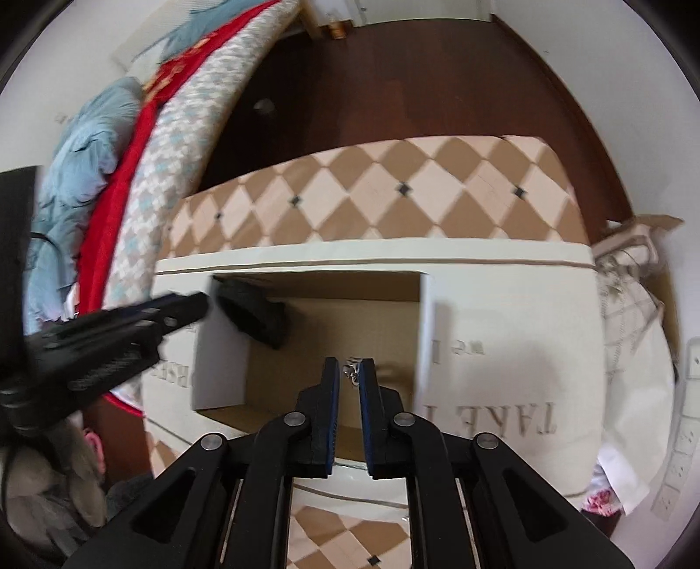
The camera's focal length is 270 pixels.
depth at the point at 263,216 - 296 mm.
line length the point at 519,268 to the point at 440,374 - 117 mm.
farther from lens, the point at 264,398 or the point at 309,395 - The point at 264,398.
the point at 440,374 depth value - 207 mm.
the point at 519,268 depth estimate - 204 mm.
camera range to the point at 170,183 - 421 mm.
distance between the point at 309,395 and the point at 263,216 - 254 mm.
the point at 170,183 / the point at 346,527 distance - 620 mm.
